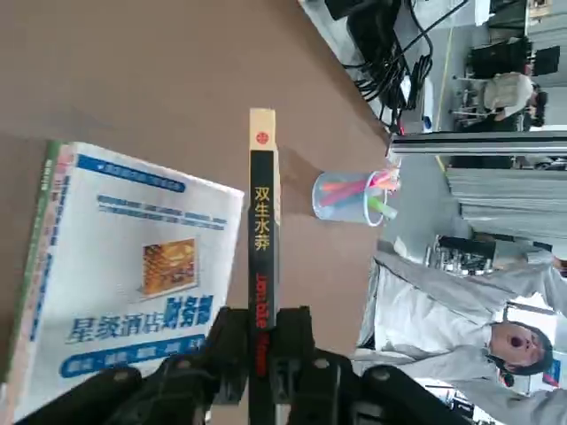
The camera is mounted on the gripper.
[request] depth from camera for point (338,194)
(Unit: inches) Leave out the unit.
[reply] 21.6
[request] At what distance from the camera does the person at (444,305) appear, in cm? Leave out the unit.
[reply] 110.4
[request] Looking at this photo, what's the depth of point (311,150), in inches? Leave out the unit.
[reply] 21.9
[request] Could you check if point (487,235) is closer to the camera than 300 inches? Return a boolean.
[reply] true
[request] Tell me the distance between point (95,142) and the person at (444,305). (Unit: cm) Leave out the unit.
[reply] 111.8
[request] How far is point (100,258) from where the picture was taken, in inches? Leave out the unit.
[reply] 9.9
